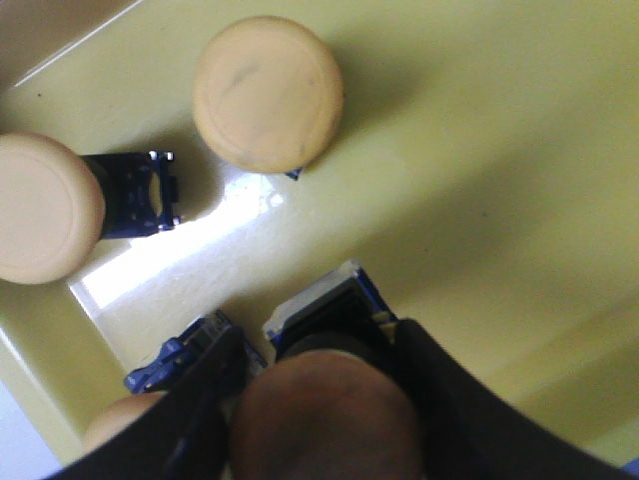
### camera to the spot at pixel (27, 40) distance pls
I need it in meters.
Approximately 0.184 meters

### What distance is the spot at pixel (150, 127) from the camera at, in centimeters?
Approximately 19.9 centimeters

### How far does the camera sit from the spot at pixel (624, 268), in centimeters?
Approximately 19.6 centimeters

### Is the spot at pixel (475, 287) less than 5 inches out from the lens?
No

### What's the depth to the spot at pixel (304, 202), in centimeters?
Approximately 20.0 centimeters

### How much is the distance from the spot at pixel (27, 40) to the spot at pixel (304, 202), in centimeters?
Approximately 11.9 centimeters

